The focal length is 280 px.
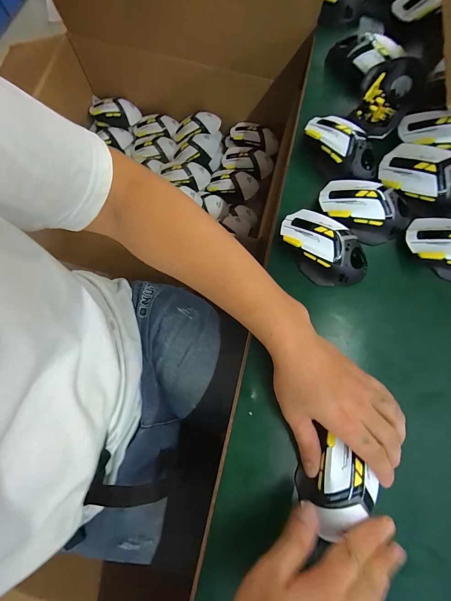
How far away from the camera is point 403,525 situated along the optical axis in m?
0.29

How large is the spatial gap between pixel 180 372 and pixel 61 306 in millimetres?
190

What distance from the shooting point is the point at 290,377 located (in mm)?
283

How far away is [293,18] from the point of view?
1.502 feet

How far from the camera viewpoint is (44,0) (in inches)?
51.42

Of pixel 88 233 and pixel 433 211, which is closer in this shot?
pixel 433 211

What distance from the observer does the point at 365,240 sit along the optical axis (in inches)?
14.38

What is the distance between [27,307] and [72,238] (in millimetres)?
333

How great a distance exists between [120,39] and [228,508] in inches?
33.24

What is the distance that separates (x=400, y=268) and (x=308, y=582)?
0.34 meters

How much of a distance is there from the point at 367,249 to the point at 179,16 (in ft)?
1.78

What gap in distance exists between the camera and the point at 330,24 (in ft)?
1.47

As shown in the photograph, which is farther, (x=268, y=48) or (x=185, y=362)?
(x=268, y=48)

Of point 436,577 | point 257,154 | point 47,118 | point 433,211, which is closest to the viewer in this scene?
point 47,118

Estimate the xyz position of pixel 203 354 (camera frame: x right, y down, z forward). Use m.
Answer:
(-0.032, 0.079, 0.408)

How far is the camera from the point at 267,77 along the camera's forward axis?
571mm

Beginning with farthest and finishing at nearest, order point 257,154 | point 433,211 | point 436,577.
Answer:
1. point 257,154
2. point 433,211
3. point 436,577

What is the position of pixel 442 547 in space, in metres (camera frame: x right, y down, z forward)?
(0.223, 0.253, 0.286)

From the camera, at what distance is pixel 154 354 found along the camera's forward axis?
406mm

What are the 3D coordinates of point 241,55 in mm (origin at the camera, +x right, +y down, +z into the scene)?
(31, -482, 549)

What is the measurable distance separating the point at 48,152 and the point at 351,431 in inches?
13.76

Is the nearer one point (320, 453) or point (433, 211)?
point (320, 453)

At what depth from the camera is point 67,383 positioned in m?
0.28
